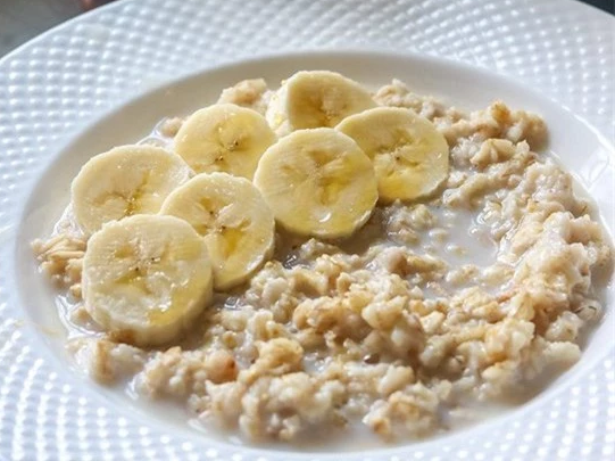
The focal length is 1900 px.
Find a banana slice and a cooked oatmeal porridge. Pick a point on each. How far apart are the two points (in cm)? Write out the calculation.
Banana slice: at (146, 278), depth ≈ 45.8 cm
Cooked oatmeal porridge: at (348, 273), depth ≈ 46.9 cm
Offset in the image plane ≈ 4.9 cm
Depth offset = 46.9 − 45.8 = 1.1 cm
Total distance = √(offset in the image plane² + depth offset²) = √(4.9² + 1.1²) = 5.0 cm
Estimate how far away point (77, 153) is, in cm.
51.5
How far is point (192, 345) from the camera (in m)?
0.456
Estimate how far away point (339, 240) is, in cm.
48.3
